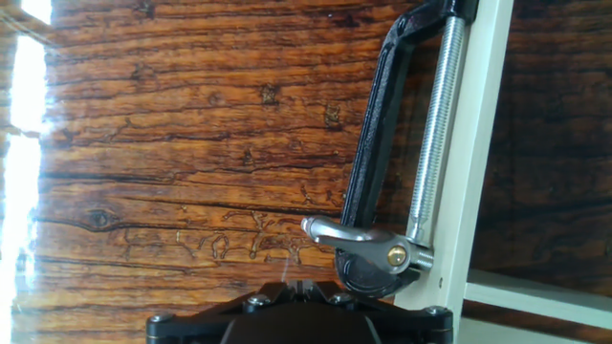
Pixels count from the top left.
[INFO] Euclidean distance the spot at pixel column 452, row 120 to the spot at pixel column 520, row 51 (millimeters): 188
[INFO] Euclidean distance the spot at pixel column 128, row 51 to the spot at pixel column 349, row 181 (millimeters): 293
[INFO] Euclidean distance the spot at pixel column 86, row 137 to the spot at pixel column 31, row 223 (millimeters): 114
